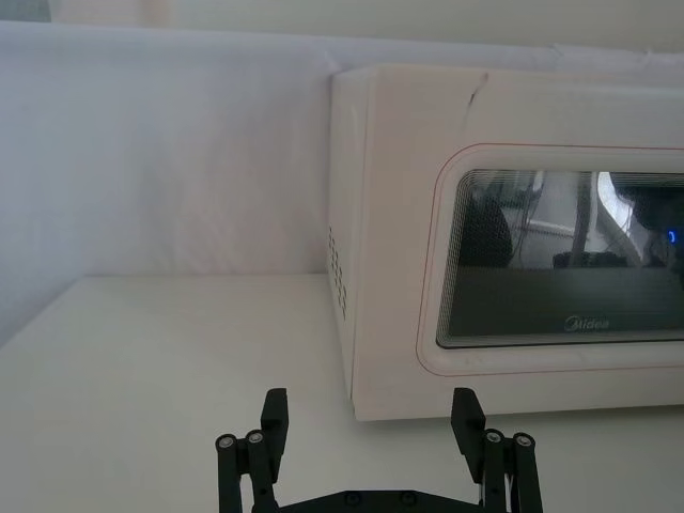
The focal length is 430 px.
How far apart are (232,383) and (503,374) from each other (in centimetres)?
22.1

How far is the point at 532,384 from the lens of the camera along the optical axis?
11.97 inches

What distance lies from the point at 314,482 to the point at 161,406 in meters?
0.14

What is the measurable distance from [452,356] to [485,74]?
179mm

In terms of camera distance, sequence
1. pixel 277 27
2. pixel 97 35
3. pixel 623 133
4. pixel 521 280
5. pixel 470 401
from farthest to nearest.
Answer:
pixel 277 27
pixel 97 35
pixel 521 280
pixel 623 133
pixel 470 401

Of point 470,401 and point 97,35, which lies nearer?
point 470,401

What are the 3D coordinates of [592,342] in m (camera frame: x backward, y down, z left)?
(-0.305, 0.062, -0.179)

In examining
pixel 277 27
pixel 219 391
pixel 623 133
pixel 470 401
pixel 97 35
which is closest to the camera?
pixel 470 401

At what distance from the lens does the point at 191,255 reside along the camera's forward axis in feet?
1.81

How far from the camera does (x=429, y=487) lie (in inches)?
10.72

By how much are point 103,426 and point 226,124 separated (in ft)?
1.11

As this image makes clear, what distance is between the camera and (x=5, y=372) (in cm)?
36.7

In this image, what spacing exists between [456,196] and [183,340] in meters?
0.31

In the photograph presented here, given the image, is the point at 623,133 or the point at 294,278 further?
the point at 294,278

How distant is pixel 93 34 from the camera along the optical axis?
1.474 ft

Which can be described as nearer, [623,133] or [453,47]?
[623,133]

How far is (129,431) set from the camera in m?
0.31

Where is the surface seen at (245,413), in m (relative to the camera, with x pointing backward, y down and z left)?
(-0.332, 0.123, 0.079)

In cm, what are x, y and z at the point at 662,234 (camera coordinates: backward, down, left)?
(-28.1, -1.5, -21.2)

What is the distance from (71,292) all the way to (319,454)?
0.39 metres

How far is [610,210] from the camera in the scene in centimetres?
27.0

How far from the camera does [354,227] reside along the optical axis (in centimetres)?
27.8

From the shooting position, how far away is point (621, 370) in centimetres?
30.9
